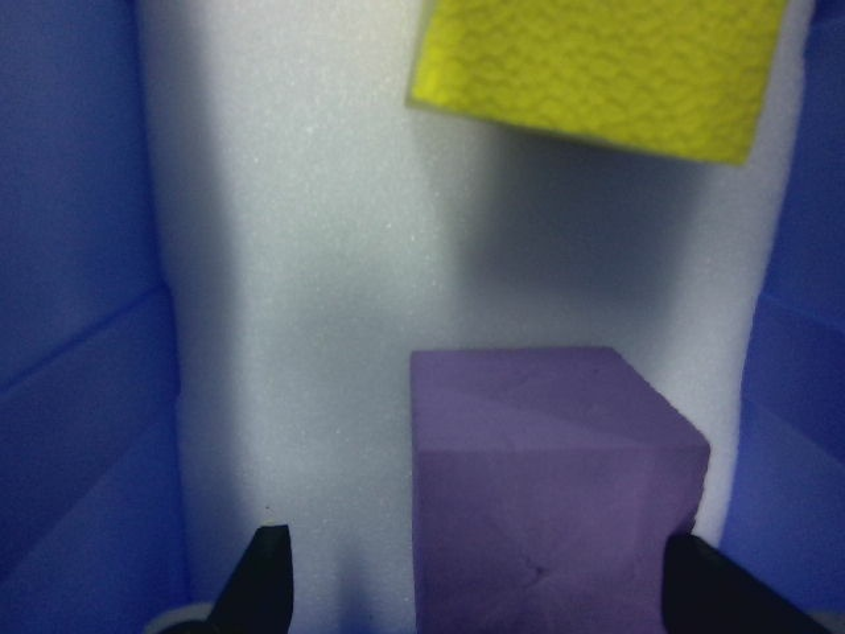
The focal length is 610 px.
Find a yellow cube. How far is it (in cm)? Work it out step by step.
Position in the image: (594, 73)
Edge pixels: (419, 40), (767, 84)
Apparent span = sqrt((767 - 419)**2 + (84 - 40)**2) = 351 px
Real span ~ 5.8 cm
Distance from the camera = focal length * real span / apparent span = 610 * 5.8 / 351 = 10.1 cm
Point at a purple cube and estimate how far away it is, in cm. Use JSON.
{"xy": [549, 489], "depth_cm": 12.3}
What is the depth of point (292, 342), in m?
0.175
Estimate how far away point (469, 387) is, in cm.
15.2
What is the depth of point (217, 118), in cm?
15.8
